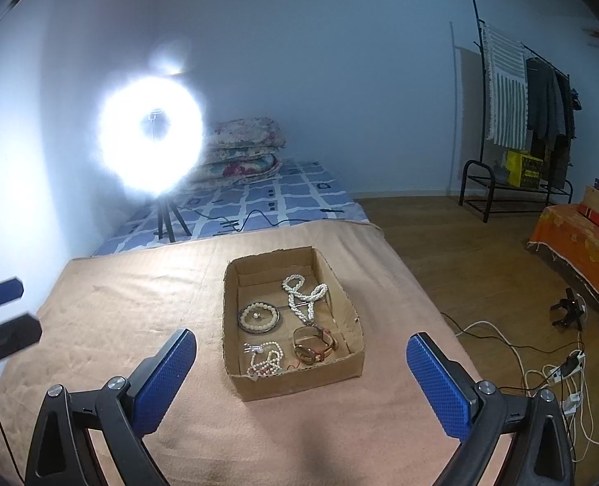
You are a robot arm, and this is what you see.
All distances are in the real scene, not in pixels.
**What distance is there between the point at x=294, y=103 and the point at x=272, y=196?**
Approximately 871 mm

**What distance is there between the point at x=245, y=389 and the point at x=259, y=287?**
Approximately 236 mm

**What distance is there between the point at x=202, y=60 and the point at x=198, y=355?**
Approximately 1715 mm

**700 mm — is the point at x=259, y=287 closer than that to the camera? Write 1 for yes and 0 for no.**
1

